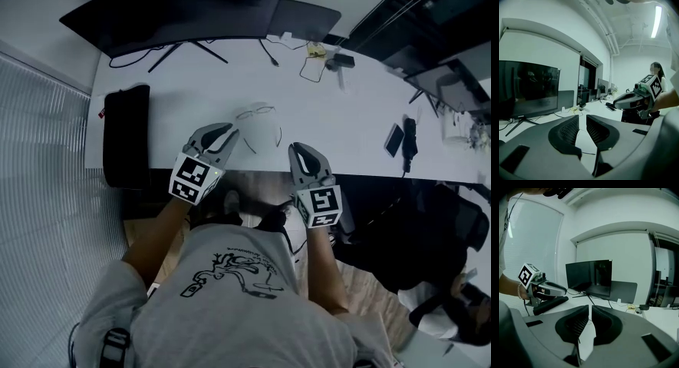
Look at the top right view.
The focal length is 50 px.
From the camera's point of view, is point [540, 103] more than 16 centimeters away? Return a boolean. true
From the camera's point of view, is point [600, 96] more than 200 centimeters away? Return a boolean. false
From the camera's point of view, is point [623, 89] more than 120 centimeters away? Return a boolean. true
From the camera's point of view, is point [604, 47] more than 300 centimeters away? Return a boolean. false
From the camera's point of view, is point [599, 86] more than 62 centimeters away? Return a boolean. true
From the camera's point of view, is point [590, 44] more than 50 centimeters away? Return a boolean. true
